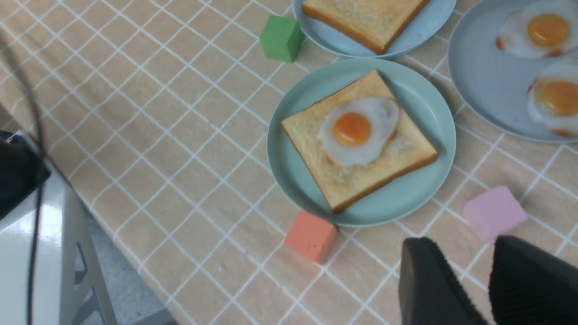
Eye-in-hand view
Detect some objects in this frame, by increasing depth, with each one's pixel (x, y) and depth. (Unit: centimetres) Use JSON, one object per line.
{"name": "pink block", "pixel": [494, 212], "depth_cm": 34.4}
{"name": "orange block", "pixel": [312, 237], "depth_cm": 36.4}
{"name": "bread slice", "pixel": [409, 150], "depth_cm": 39.3}
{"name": "fried egg", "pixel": [552, 97], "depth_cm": 39.8}
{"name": "fried egg", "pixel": [356, 132], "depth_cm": 40.3}
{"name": "gray plate", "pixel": [495, 83], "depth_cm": 42.0}
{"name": "fried egg", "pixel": [546, 28], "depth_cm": 42.4}
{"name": "light green plate", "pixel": [421, 100], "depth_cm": 42.5}
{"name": "green block", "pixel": [282, 38], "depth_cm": 45.0}
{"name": "light blue plate", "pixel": [434, 15], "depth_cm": 46.1}

